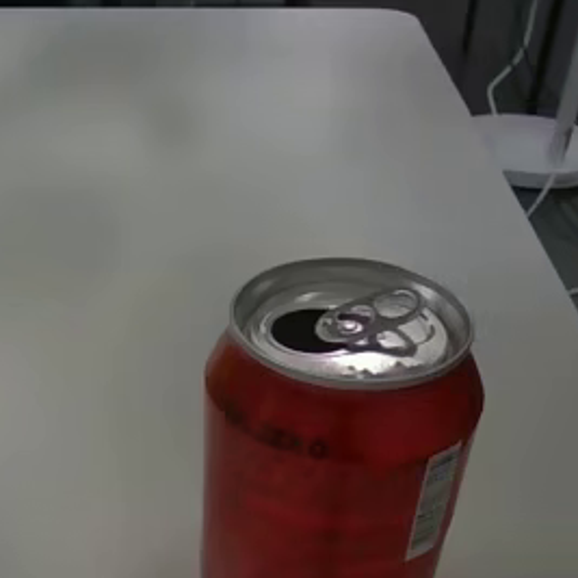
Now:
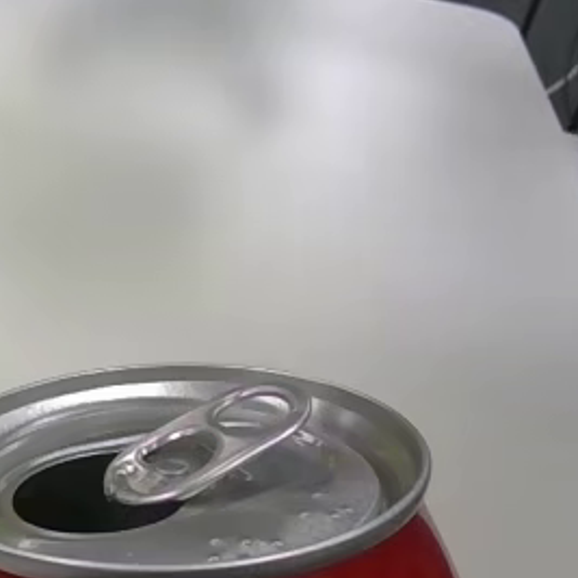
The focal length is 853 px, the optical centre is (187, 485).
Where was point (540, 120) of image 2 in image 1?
[444, 95]
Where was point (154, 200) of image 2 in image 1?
[81, 225]
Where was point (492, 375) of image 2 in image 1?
hidden
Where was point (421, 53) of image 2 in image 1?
[327, 57]
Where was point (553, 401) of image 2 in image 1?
hidden
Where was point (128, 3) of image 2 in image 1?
[50, 64]
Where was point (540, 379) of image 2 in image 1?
hidden
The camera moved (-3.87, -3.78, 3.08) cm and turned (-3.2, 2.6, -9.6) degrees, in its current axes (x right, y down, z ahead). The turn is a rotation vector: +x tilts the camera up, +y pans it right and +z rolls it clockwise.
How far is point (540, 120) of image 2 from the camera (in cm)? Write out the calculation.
In image 1: (444, 95)
Lens distortion: small
With the camera's turn undone = (444, 95) rotated by (3.2, -2.6, 9.6) degrees = (474, 88)
Shift in x = 474 - 540 = -66 px
Pixels from centre = 474 - 187 = 287 px
Depth = (focal length × move right - pixels from centre × move ahead) / shift = (853 × (-3.87) - 287 × 3.08) / (-66) = (-3301.11 - 883.96) / (-66) = -4185.07 / (-66) = 63.4 cm
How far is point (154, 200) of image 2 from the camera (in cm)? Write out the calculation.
In image 1: (81, 225)
Lens distortion: small
With the camera's turn undone = (81, 225) rotated by (3.2, -2.6, 9.6) degrees = (89, 153)
Shift in x = 89 - 154 = -65 px
Pixels from centre = 89 - 187 = -98 px
Depth = (focal length × move right - pixels from centre × move ahead) / shift = (853 × (-3.87) - (-98) × 3.08) / (-65) = (-3301.11 - (-301.84)) / (-65) = -2999.27 / (-65) = 46.1 cm
